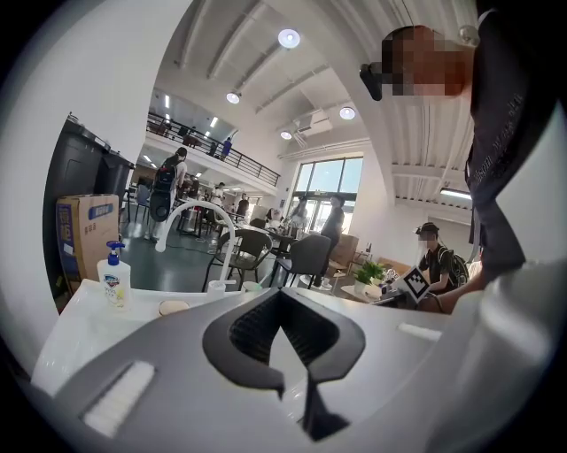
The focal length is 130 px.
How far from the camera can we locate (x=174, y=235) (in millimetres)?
2399

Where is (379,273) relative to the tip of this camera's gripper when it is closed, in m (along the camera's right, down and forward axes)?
(0.791, 0.347, 0.802)

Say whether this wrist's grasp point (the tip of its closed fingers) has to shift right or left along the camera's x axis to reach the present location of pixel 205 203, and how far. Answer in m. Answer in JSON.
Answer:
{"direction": "left", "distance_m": 0.219}

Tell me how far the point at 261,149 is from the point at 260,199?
2.786 metres

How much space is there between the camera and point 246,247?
4.724 feet

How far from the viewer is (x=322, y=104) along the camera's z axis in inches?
161.63

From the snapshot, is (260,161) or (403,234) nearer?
(403,234)

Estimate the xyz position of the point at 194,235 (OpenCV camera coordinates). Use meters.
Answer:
(-2.023, 0.257, 2.802)

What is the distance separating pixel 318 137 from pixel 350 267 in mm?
5870

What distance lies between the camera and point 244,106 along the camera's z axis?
4976 mm

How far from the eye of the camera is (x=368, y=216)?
13.101 ft

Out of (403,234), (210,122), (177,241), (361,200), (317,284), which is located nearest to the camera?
(317,284)

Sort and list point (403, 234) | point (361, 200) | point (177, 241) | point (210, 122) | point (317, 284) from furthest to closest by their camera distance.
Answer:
point (210, 122)
point (361, 200)
point (403, 234)
point (177, 241)
point (317, 284)

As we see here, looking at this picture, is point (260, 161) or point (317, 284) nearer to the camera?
point (317, 284)

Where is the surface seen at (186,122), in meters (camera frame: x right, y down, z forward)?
(-4.054, -4.391, 4.169)

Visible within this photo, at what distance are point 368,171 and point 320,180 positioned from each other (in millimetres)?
2182

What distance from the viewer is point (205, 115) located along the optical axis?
4.522 meters

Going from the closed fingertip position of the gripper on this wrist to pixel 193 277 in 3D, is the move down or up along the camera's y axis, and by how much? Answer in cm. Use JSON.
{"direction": "down", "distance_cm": 54.7}

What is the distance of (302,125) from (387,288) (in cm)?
615.1

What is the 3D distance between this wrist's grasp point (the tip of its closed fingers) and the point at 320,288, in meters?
1.665

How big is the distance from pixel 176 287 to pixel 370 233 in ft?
15.673

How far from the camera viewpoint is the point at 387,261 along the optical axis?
3.279 m

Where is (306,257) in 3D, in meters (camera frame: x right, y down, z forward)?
(0.235, 0.307, 1.241)

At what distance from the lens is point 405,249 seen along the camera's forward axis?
304.6 cm

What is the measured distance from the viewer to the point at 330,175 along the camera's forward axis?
5637 millimetres

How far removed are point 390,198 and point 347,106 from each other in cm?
347.4
